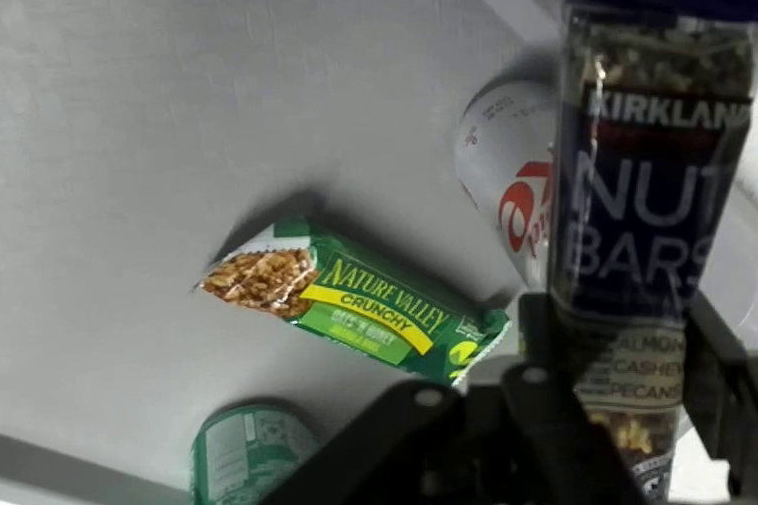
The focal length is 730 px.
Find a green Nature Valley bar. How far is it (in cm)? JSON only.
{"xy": [365, 302], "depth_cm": 30.4}
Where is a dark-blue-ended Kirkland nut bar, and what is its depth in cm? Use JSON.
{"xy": [650, 180], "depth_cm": 12.9}
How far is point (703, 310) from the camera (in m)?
0.15
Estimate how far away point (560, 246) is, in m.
0.14
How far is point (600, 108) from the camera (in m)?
0.12
